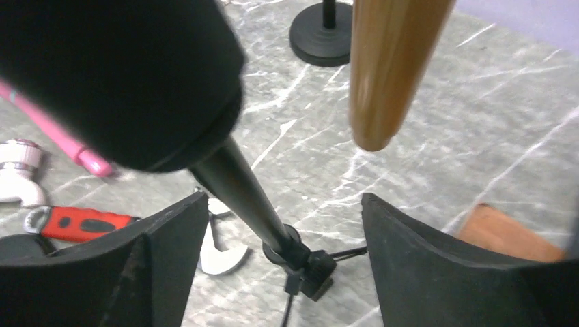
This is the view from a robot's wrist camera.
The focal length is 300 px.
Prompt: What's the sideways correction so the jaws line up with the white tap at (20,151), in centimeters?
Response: Close to 31.2 cm to the left.

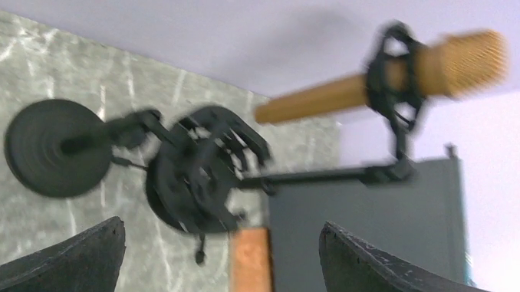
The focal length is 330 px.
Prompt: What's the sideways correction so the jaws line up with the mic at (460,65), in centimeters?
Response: Close to 17.1 cm to the right.

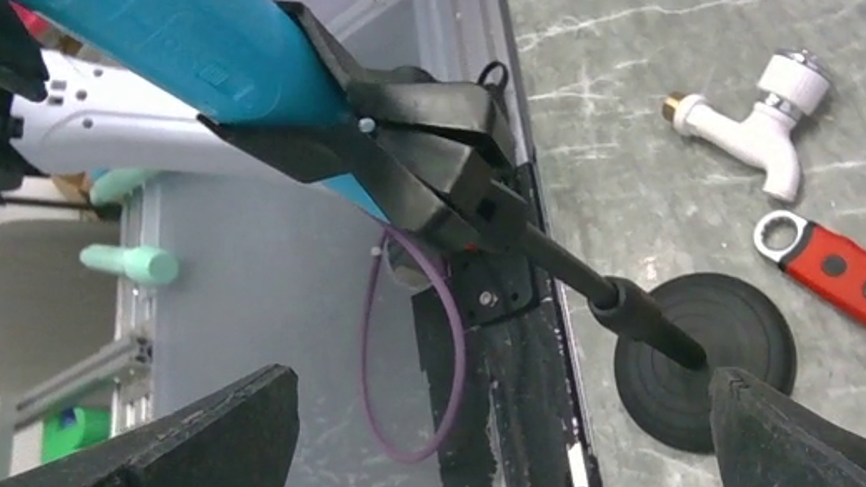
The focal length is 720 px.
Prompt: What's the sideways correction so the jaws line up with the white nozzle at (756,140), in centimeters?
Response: Close to 14.4 cm to the right.

